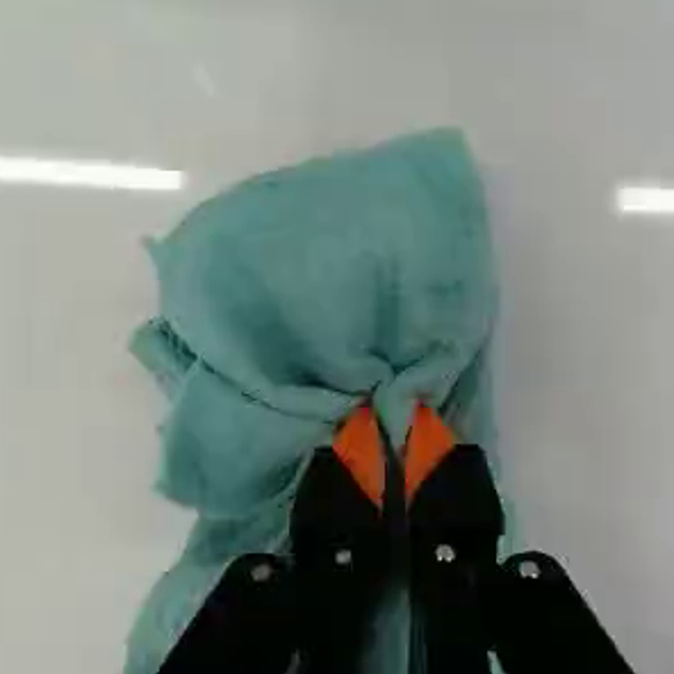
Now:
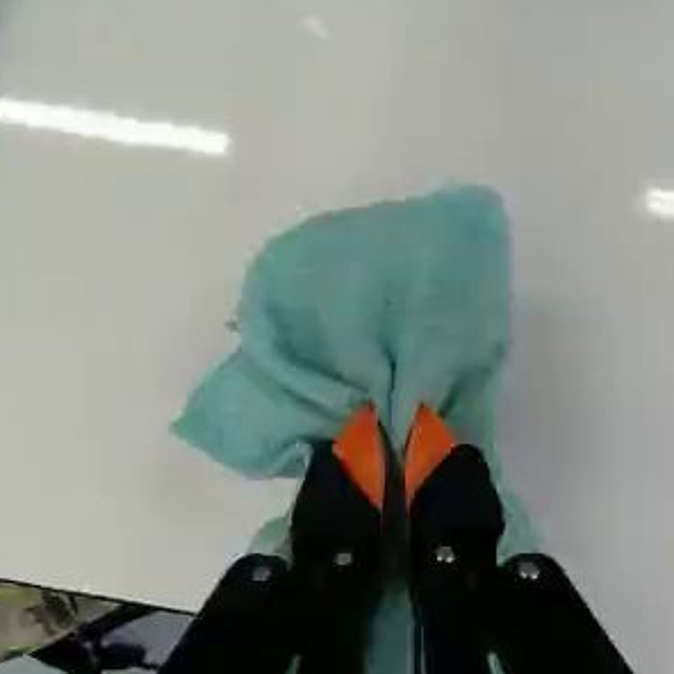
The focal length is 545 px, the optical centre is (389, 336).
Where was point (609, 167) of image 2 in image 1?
[534, 288]
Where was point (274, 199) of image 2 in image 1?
[62, 378]
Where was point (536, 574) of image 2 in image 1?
on the gripper
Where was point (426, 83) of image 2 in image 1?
hidden
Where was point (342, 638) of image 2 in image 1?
on the gripper
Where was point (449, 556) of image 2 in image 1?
on the gripper
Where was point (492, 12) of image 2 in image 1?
[355, 78]
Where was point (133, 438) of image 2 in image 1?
out of view
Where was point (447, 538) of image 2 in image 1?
on the gripper
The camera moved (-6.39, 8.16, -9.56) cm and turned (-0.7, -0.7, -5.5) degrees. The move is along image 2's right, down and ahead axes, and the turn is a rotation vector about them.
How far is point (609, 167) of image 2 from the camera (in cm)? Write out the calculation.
Match in image 1: (534, 288)
Lens distortion: small
Corrected for the turn = (534, 288) rotated by (0.7, 0.7, 5.5) degrees = (546, 296)
Parallax in y = 296 - 167 = 129 px
Pixels from centre = 296 - 336 = -40 px
Depth = (focal length * move down - pixels from centre * move ahead) / parallax = (545 * 8.16 - (-40) * (-9.56)) / 129 = (4447.2 - 382.4) / 129 = 4064.8 / 129 = 31.5 cm
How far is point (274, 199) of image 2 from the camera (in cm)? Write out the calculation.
Match in image 1: (62, 378)
Lens distortion: small
Corrected for the turn = (62, 378) rotated by (0.7, 0.7, 5.5) degrees = (69, 340)
Parallax in x = 69 - 274 = -205 px
Pixels from centre = 69 - 389 = -320 px
Depth = (focal length * move right - pixels from centre * move ahead) / parallax = (545 * (-6.39) - (-320) * (-9.56)) / (-205) = (-3482.55 - 3059.2) / (-205) = -6541.75 / (-205) = 31.9 cm
